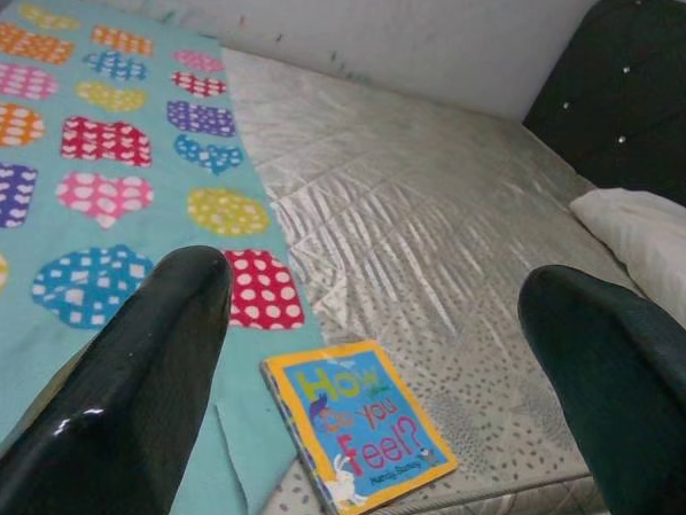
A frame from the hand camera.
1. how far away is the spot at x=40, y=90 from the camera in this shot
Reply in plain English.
Close to 80.4 cm.
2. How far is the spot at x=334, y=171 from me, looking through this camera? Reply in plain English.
Looks like 96.5 cm.
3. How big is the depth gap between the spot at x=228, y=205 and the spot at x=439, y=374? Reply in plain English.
12.5 cm farther.
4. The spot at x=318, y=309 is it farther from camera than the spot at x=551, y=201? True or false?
false
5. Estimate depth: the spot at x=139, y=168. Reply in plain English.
73.3 cm from the camera.
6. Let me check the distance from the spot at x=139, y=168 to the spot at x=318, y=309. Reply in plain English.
roughly 36.7 cm
